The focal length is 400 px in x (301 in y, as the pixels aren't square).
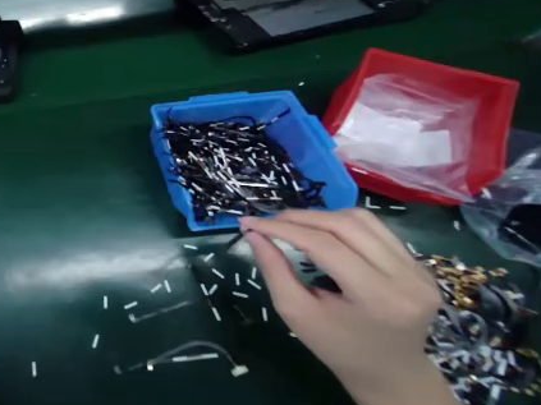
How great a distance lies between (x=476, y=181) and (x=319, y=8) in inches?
11.37

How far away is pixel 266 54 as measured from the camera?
0.462 metres

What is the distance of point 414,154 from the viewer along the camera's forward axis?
435mm

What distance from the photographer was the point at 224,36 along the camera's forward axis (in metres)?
0.448

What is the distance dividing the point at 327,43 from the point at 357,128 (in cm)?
14.8

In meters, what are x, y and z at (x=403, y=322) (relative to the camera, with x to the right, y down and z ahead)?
(0.047, 0.064, 0.252)

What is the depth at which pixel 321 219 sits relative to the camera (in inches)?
10.58

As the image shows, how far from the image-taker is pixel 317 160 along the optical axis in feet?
1.248

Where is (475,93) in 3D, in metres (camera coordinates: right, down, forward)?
(0.161, -0.129, 0.450)

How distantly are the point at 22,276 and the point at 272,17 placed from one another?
17.48 inches

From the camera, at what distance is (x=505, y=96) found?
0.428 m

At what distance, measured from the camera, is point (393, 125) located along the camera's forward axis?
0.460m

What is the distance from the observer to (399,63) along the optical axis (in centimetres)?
41.9

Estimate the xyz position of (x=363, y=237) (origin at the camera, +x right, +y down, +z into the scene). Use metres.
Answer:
(0.040, 0.020, 0.266)

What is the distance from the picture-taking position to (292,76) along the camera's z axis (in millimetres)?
464
